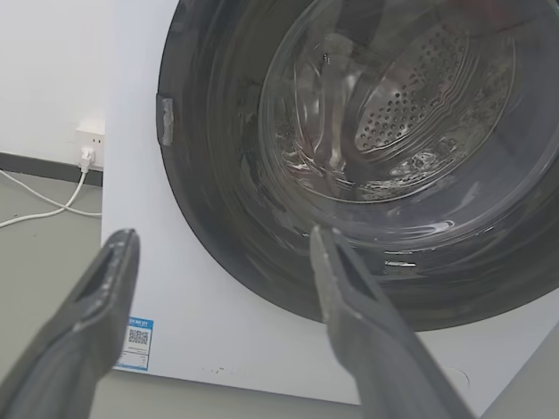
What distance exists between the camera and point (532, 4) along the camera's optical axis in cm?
40.2

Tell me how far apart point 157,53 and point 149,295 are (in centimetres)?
32.0

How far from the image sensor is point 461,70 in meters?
0.47

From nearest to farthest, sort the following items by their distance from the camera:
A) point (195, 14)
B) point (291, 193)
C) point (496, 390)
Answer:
point (195, 14) < point (291, 193) < point (496, 390)

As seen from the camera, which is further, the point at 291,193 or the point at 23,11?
the point at 23,11

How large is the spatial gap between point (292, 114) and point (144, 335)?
1.256ft

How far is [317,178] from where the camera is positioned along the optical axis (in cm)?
52.9

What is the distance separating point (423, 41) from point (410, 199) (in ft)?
0.62

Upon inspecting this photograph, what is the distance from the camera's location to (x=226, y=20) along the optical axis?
38.4 centimetres

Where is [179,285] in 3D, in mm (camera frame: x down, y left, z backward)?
(102, 133, -568)

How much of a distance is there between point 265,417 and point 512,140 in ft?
1.74

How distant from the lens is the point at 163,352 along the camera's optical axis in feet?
2.10

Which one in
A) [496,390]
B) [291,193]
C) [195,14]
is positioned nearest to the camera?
[195,14]

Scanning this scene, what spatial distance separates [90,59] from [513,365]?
1.05 meters

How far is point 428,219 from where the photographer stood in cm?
54.3

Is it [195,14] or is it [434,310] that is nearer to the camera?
[195,14]

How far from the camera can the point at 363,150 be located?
52.8 cm

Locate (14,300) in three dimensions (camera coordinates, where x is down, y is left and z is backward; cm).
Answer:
(17.4, 50.2, -77.3)

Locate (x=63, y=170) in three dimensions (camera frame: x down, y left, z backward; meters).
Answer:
(-0.109, 0.605, -1.164)

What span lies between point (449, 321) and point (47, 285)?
28.50 inches

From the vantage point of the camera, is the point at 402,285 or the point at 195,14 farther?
the point at 402,285

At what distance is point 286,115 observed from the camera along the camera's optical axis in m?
0.48

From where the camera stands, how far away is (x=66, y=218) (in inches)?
40.65
